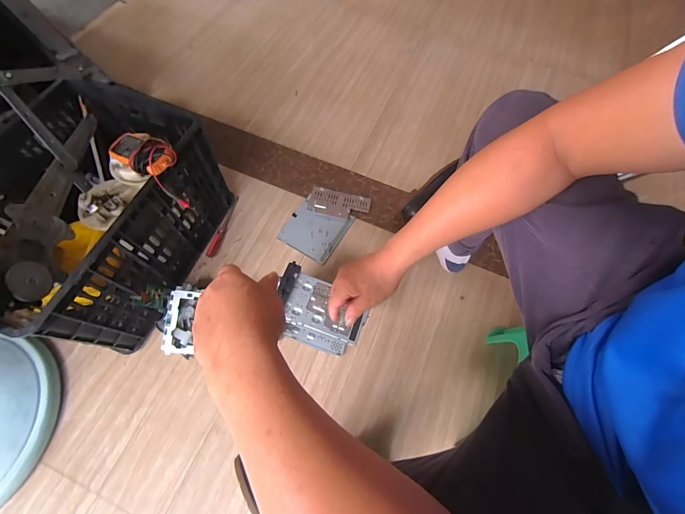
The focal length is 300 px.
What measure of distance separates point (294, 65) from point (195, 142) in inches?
27.63

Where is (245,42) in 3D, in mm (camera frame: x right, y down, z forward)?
(-362, -805, 1138)

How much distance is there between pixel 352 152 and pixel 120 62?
1.01 metres

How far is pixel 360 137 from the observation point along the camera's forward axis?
3.327ft

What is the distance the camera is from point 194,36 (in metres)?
1.20

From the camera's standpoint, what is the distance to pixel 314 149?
0.98 meters

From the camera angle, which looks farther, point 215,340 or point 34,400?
point 34,400

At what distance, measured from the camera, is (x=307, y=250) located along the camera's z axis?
83.8cm

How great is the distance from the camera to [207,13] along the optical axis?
129.1cm

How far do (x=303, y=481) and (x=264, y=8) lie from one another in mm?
1583

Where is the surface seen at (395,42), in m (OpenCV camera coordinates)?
(0.217, -0.876, 1.240)

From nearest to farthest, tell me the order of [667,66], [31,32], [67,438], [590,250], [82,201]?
[667,66] → [590,250] → [82,201] → [67,438] → [31,32]

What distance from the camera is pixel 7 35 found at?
3.615 ft

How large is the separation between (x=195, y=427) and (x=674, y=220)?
89.3cm

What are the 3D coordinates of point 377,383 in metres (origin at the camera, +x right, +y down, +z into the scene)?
(0.082, 0.295, 0.708)

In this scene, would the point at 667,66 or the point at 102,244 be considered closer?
the point at 667,66

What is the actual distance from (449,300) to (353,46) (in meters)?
1.08

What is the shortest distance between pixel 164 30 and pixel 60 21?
0.40 metres

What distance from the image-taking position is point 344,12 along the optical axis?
4.274 ft

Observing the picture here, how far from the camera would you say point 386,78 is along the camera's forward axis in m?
1.15

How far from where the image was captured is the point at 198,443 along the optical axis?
2.195 ft

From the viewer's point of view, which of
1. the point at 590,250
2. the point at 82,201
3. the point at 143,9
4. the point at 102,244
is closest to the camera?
the point at 590,250
